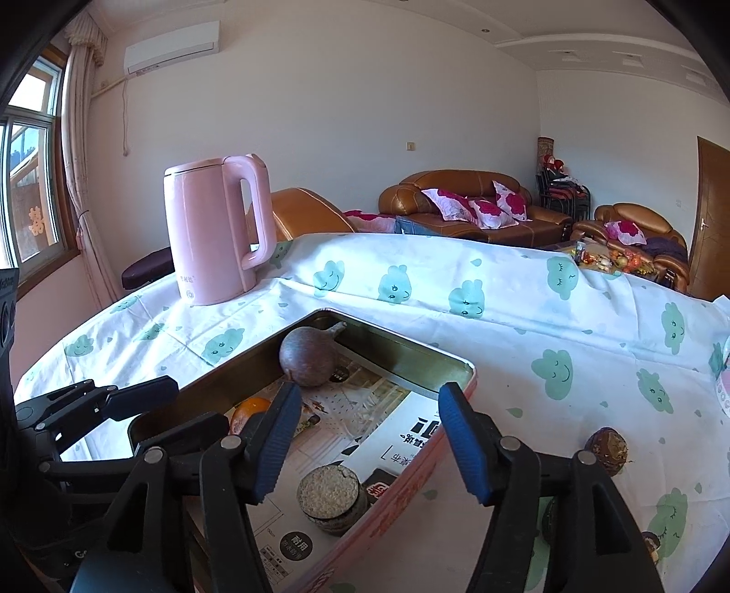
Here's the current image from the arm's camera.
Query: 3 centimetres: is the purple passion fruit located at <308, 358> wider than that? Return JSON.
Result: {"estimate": true}
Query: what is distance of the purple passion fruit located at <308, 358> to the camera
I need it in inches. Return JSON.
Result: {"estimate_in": 8}
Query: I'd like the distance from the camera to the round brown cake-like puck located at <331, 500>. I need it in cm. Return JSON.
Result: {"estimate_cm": 11}
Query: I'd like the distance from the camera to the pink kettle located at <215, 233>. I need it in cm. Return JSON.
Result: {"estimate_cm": 34}
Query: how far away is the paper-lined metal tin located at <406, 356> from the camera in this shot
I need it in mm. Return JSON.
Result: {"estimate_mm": 212}
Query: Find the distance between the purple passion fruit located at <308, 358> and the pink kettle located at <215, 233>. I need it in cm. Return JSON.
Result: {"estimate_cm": 27}
